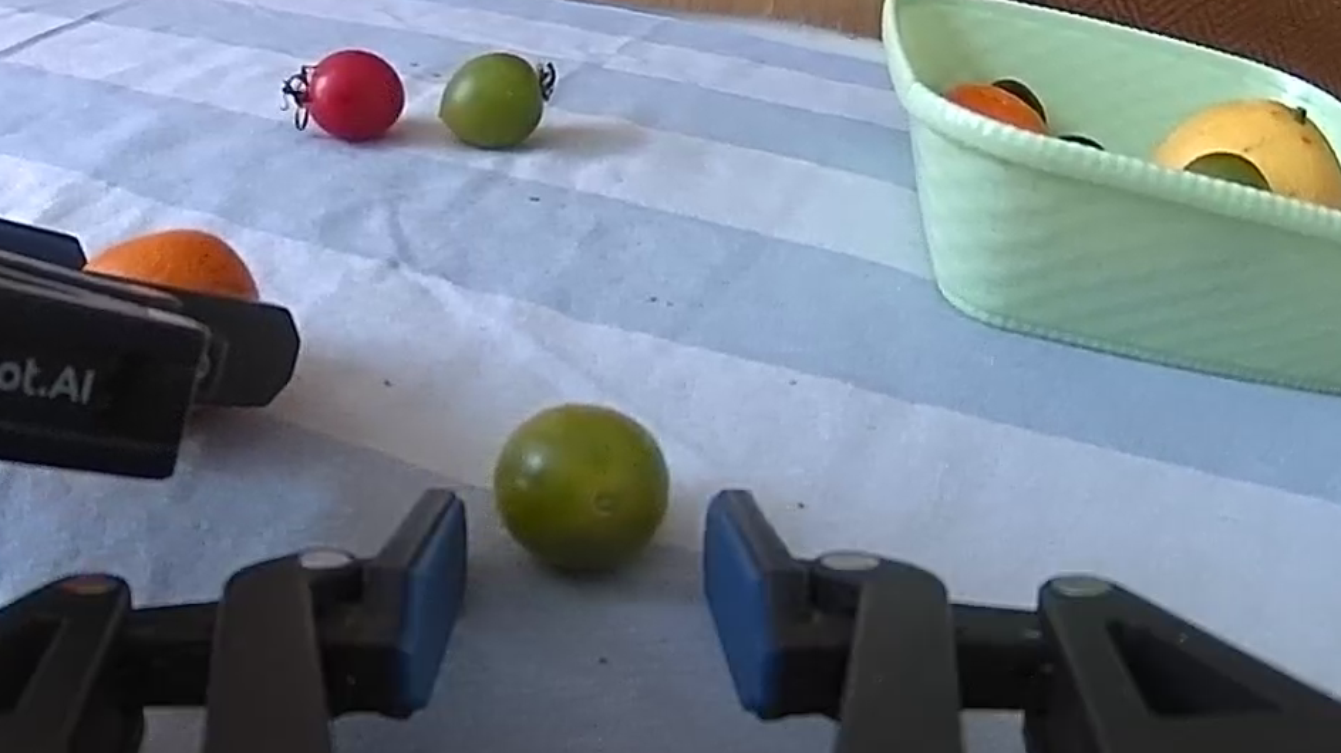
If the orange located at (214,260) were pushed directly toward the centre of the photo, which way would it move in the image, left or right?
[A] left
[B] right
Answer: B
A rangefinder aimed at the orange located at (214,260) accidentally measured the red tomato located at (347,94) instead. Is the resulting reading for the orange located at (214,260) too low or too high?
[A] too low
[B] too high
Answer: B
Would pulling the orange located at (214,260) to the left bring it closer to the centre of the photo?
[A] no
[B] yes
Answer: A
